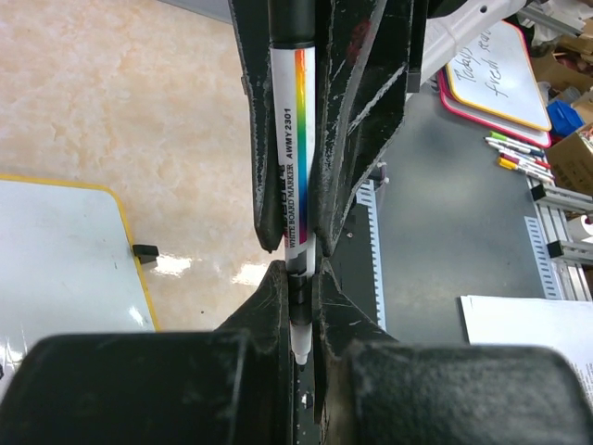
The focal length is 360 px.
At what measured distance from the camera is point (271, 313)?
0.09 m

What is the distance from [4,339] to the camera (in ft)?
0.86

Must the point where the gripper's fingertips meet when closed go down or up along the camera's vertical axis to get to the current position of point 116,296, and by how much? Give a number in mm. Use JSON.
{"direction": "down", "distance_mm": 53}

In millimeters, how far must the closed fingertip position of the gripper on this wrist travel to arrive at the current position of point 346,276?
365

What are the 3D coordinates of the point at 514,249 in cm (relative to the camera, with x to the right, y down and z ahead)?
(39.0, 4.9, 65.5)

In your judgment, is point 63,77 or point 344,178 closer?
point 344,178

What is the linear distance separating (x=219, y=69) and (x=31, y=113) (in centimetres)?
26.9

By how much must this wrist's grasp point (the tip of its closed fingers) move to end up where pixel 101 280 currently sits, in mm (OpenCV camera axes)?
(-195, 36, 200)

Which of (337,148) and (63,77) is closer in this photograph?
(337,148)

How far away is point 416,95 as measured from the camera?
0.73 meters

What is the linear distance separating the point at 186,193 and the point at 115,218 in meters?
0.10

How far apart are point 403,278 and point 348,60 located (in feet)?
1.58

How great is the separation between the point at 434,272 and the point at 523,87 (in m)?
0.58

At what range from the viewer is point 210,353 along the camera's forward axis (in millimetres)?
34

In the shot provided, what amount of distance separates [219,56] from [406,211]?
401 mm

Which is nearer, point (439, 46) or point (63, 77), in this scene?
point (439, 46)

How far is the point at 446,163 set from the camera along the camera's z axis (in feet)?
2.23

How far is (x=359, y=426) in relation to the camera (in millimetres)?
33

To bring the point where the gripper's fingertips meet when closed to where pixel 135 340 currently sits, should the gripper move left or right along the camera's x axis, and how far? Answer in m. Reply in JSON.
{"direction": "left", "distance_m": 0.017}

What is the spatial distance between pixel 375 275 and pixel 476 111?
0.47m

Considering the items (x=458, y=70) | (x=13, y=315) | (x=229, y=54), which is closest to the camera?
(x=13, y=315)

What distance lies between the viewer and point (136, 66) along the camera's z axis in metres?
0.53

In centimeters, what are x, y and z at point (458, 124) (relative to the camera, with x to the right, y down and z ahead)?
(32.5, -20.4, 74.5)

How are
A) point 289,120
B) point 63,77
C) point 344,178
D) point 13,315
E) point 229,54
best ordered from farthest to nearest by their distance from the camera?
point 229,54, point 63,77, point 13,315, point 344,178, point 289,120

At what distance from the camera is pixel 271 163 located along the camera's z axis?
10.3 cm

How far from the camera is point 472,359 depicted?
0.03 meters

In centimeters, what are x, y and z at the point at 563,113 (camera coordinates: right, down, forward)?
(159.2, -66.4, 216.8)
